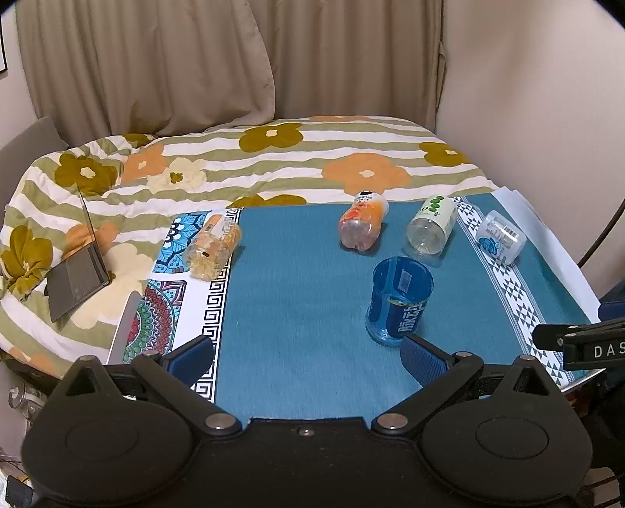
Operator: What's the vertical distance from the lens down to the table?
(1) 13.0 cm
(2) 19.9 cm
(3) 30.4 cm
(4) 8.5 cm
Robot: 3
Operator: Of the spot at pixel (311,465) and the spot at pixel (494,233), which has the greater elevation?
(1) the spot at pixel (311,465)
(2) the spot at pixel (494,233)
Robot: 1
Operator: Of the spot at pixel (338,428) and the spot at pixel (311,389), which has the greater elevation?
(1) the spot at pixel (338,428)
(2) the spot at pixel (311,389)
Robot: 1
